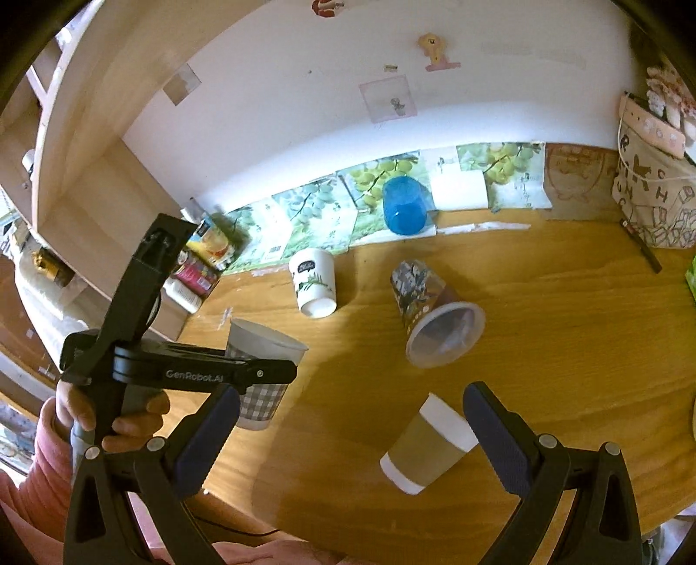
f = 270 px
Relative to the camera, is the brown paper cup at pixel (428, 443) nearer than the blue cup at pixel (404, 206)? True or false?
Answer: True
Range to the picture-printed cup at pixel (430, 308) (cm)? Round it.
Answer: The camera is 24 cm from the picture-printed cup at pixel (430, 308).
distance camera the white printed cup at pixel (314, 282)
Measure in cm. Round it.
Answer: Around 36 cm.
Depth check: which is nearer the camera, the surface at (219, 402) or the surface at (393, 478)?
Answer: The surface at (219, 402) is closer.
